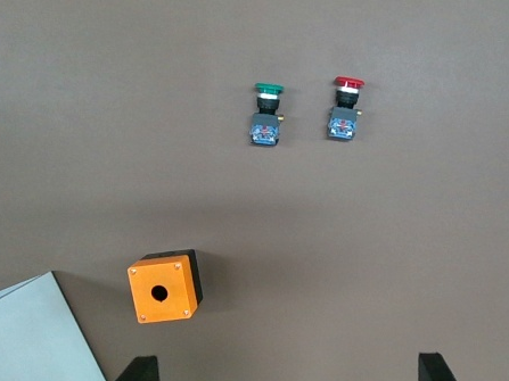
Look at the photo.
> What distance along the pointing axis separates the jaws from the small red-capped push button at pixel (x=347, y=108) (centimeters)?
42.7 centimeters
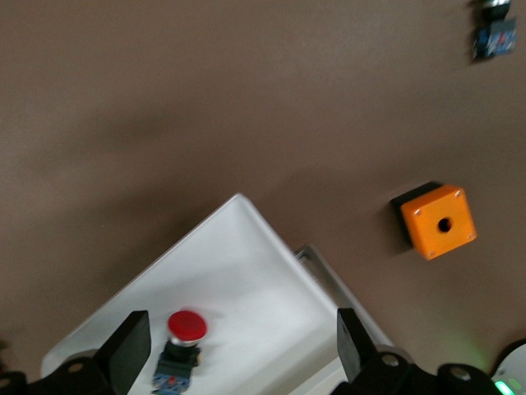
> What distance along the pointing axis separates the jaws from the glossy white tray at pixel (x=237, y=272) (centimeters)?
15.3 centimeters
